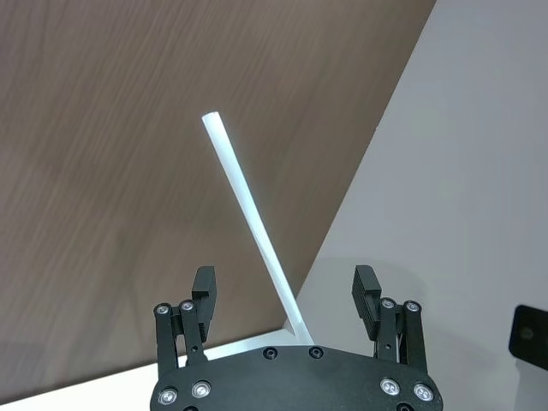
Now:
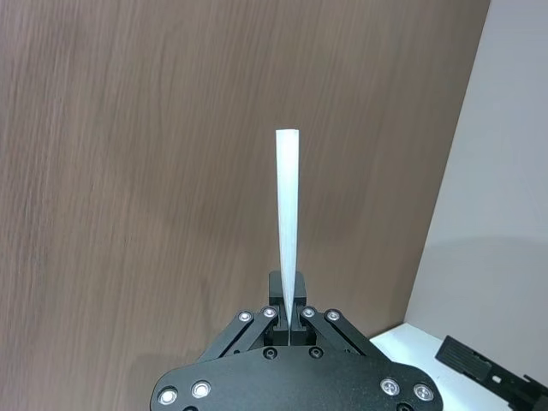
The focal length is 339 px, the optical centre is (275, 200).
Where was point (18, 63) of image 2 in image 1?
out of view
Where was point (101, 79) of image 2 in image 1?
out of view
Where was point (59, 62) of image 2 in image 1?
out of view
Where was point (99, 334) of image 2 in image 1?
out of view
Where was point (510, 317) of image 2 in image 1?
hidden
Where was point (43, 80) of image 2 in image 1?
out of view
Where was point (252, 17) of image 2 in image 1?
out of view
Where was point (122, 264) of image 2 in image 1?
out of view
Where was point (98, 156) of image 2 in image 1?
out of view
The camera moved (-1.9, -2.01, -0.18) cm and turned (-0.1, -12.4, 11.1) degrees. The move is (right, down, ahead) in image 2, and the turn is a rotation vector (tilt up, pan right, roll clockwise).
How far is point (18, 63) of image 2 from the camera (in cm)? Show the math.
Same point in image 1: out of view, so can't triangulate
Depth ≈ 20.6 cm
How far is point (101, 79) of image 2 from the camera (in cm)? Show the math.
Same point in image 1: out of view, so can't triangulate
Depth ≈ 23.9 cm
